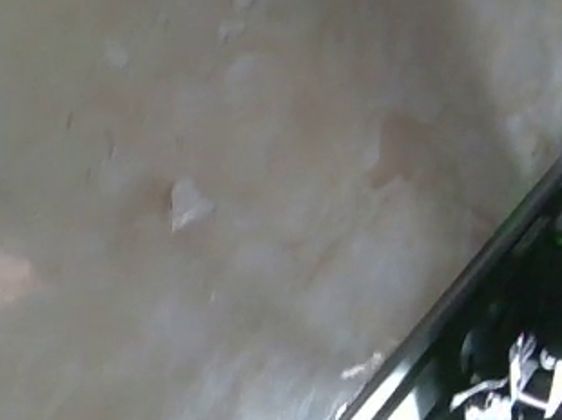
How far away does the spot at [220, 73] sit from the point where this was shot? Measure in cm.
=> roughly 18.7 cm
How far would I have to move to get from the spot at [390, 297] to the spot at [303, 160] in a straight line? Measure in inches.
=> roughly 3.2 in
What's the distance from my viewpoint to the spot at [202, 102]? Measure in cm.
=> roughly 18.2 cm
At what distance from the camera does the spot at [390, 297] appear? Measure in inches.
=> roughly 10.9 in
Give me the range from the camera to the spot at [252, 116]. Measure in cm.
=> roughly 20.0 cm
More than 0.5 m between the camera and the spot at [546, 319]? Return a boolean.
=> false
